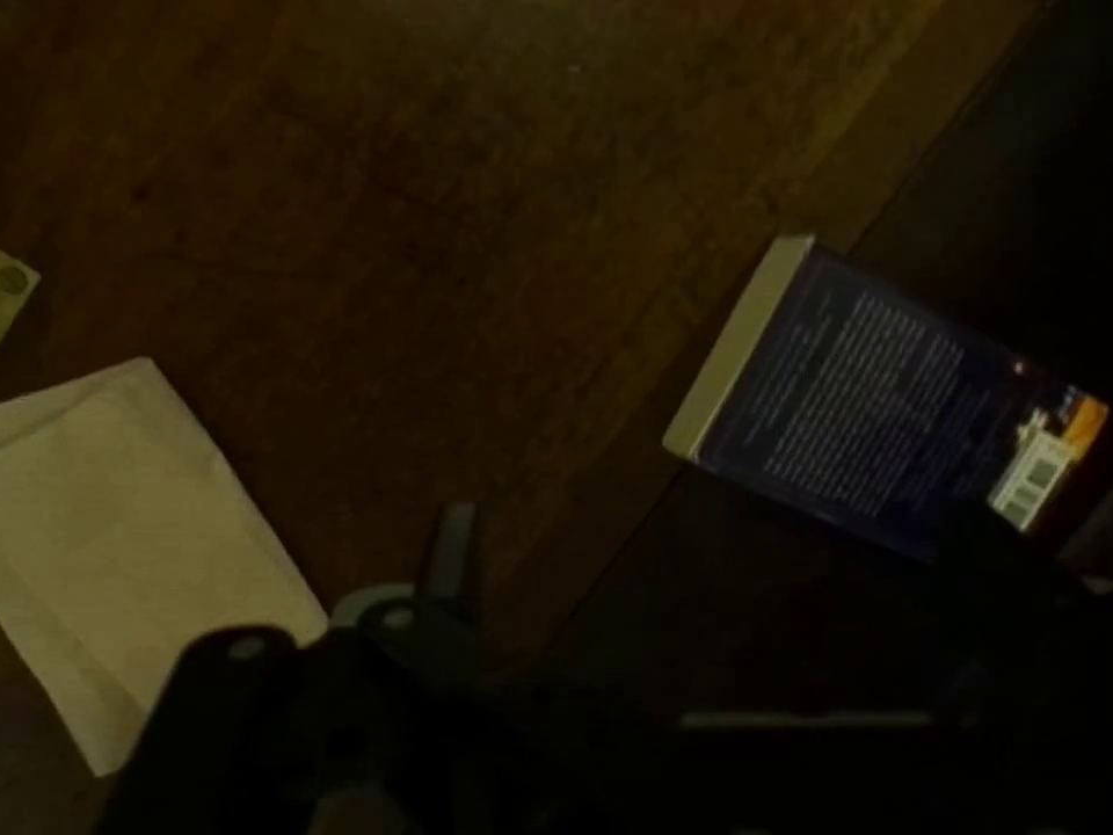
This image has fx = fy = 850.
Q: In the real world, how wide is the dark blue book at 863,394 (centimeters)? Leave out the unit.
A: 10.0
